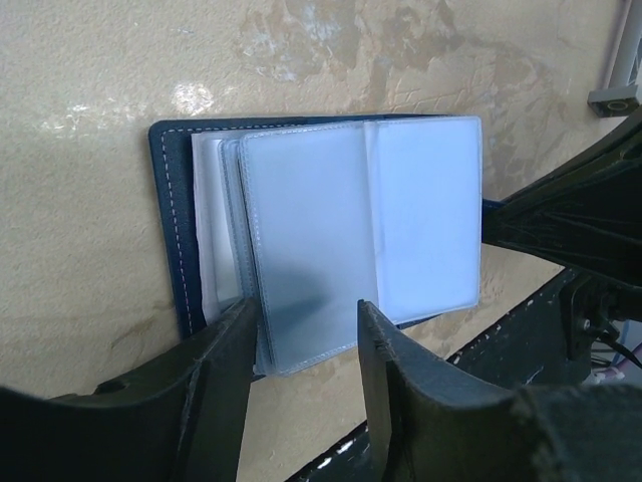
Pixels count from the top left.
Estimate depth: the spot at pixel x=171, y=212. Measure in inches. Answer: ~5.1 in
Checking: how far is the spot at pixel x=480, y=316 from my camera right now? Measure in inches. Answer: ~10.3 in
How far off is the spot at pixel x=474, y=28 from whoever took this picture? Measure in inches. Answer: ~8.3 in
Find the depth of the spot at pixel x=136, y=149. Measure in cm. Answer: ~12.4 cm
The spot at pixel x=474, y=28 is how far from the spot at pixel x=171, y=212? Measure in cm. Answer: ~19.0 cm
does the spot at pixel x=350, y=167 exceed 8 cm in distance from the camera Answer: yes
